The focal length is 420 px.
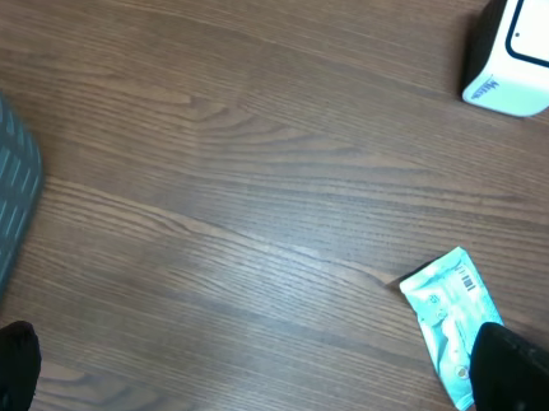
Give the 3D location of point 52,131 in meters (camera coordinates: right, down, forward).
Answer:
(-0.220, -0.073, 0.396)

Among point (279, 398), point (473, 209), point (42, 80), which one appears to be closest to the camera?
point (279, 398)

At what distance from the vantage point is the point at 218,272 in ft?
1.290

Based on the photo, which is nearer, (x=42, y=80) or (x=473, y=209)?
(x=42, y=80)

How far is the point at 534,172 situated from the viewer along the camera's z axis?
46.7 cm

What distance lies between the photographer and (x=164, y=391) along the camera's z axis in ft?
1.200

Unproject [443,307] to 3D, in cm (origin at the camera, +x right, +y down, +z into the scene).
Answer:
(16.4, 9.9, 41.3)

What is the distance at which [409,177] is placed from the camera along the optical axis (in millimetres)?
443

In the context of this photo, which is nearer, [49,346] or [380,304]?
[49,346]

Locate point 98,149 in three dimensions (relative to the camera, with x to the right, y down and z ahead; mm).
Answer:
(-175, -56, 399)

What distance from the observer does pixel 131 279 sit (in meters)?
0.380

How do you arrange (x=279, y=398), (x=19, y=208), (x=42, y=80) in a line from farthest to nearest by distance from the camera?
1. (x=42, y=80)
2. (x=279, y=398)
3. (x=19, y=208)

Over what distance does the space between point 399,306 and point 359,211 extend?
100 millimetres

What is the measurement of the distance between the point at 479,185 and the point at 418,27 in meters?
0.194

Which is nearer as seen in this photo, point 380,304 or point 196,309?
point 196,309

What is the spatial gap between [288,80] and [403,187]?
16.6 centimetres

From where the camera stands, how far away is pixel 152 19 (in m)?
0.435

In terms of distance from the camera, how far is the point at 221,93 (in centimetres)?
43.0

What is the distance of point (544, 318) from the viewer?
0.433 m

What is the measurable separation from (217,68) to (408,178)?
0.233 m

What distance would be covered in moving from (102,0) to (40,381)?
0.386 metres

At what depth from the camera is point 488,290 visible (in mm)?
430

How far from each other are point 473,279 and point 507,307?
0.050 m
